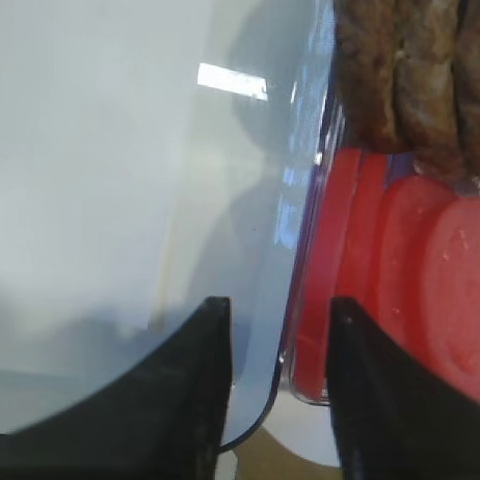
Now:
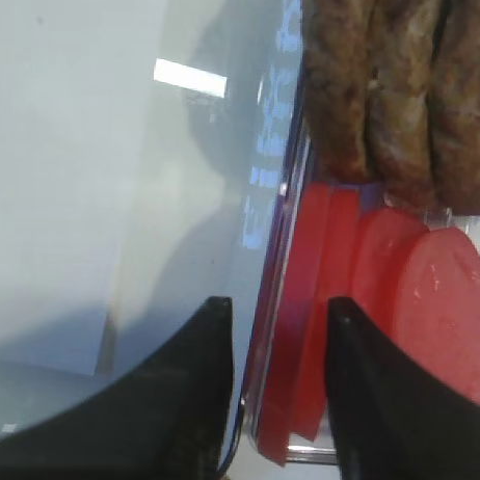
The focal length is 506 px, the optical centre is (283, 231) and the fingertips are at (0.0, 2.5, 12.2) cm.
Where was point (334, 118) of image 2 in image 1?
[363, 84]
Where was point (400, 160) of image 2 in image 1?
[427, 125]
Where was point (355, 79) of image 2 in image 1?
[383, 48]
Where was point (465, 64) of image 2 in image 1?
out of view
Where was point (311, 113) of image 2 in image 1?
[342, 81]
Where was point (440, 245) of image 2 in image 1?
[469, 213]
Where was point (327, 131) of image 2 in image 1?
[357, 96]
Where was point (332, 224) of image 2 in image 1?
[363, 184]
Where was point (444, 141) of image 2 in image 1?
[469, 107]
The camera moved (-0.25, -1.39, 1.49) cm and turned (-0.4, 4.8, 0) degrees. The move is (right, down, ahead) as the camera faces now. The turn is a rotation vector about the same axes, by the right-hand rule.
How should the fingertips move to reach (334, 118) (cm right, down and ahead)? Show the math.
In image 1: (363, 84)
Lens distortion: small
With the camera's turn undone = (363, 84) rotated by (0.4, -4.8, 0) degrees = (320, 82)
Shift in y = 82 - 118 = -36 px
Pixels from centre = 82 - 231 = -149 px
Depth = (focal length * move down - pixels from centre * move ahead) / shift = (506 * (-1.39) - (-149) * 1.49) / (-36) = (-703.34 - (-222.01)) / (-36) = -481.33 / (-36) = 13.4 cm
Right of the camera = (x - centre x) * depth / focal length = (334 - 283) * 13.4 / 506 = 1.4 cm
Down from the camera = (y - centre y) * depth / focal length = (118 - 231) * 13.4 / 506 = -3.0 cm
From the fingertips = (right, down, depth) - fingertips = (1.4, -3.0, 13.4) - (0.0, 2.5, 12.2) = (1.4, -5.5, 1.2) cm
Between the fingers? no
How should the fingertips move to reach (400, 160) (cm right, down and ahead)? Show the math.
In image 1: (427, 125)
Lens distortion: small
With the camera's turn undone = (427, 125) rotated by (0.4, -4.8, 0) degrees = (382, 123)
Shift in y = 123 - 160 = -37 px
Pixels from centre = 123 - 231 = -108 px
Depth = (focal length * move down - pixels from centre * move ahead) / shift = (506 * (-1.39) - (-108) * 1.49) / (-37) = (-703.34 - (-160.92)) / (-37) = -542.42 / (-37) = 14.7 cm
Right of the camera = (x - centre x) * depth / focal length = (400 - 283) * 14.7 / 506 = 3.4 cm
Down from the camera = (y - centre y) * depth / focal length = (160 - 231) * 14.7 / 506 = -2.1 cm
From the fingertips = (right, down, depth) - fingertips = (3.4, -2.1, 14.7) - (0.0, 2.5, 12.2) = (3.4, -4.6, 2.5) cm
Between the fingers? no
